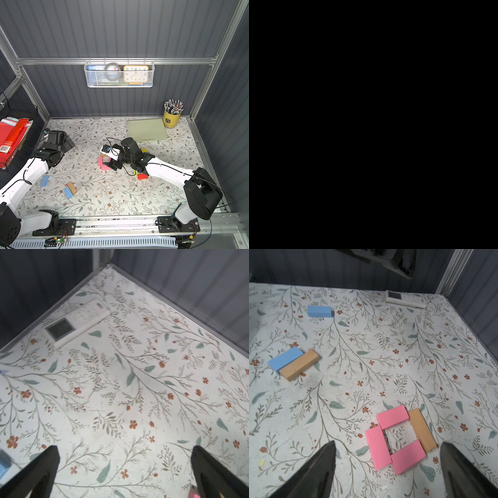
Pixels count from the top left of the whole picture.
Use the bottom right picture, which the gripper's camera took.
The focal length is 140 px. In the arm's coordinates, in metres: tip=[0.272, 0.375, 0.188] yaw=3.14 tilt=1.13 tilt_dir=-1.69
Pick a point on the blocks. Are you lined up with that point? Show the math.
Blocks: pixel (392, 421)
Spot straight below the gripper: (365, 470)
Offset right in the image ~ 0.042 m
Offset up in the image ~ 0.076 m
Image right, in the arm's axes = (cos(yaw), sin(yaw)) = (cos(3.14), sin(3.14)) = (-1.000, 0.002)
Image up, in the arm's axes = (-sin(yaw), cos(yaw)) = (-0.002, -1.000)
Move = offset right * image right + offset up * image up = 0.042 * (-1.000, 0.002) + 0.076 * (-0.002, -1.000) = (-0.042, -0.076) m
Target = tip + move = (0.272, 0.375) + (-0.042, -0.076) = (0.230, 0.299) m
Length of the move = sqrt((-0.042)**2 + (-0.076)**2) = 0.087 m
Lined up (within 0.02 m)? 0.087 >= 0.02, so no
